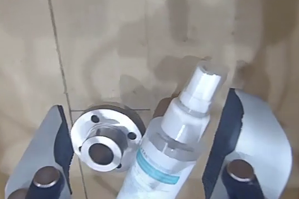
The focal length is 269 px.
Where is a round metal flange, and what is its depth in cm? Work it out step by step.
Pixel: (105, 142)
Endpoints: (90, 168), (119, 107)
Size in the image = √((119 − 90)² + (168 − 107)²) = 68 px
True size ≈ 5.2 cm
Distance = focal length × true size / size in the image = 269 × 5.2 / 68 = 20.6 cm
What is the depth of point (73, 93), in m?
0.21
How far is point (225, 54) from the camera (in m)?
0.18
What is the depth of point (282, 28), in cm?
17.1
